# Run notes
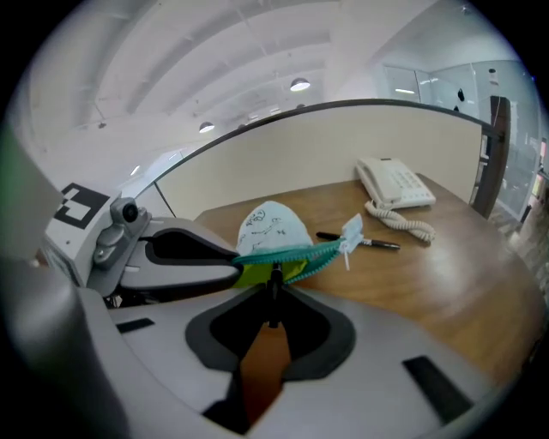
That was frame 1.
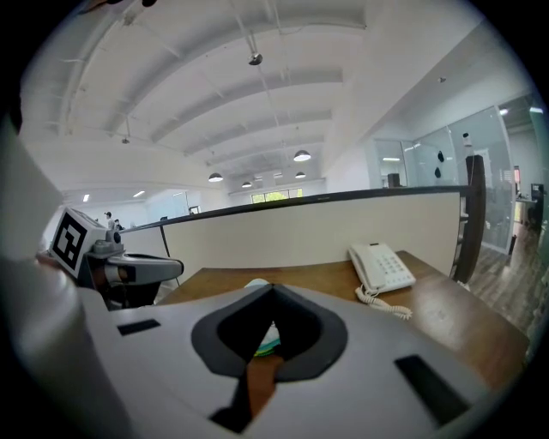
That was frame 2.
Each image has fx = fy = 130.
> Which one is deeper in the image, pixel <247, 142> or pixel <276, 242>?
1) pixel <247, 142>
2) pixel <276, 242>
1
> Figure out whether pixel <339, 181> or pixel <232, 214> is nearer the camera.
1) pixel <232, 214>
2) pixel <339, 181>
1
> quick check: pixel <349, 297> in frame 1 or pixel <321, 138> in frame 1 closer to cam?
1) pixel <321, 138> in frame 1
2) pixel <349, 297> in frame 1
2
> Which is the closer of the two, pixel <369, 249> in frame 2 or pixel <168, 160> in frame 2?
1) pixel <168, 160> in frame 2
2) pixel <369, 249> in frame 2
2
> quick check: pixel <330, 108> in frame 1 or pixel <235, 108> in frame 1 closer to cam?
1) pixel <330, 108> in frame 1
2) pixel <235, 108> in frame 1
1
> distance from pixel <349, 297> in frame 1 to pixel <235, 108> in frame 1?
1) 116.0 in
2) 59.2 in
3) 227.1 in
3
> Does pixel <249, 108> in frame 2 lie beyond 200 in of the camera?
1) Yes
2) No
2
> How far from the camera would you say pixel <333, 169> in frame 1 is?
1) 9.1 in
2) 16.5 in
2
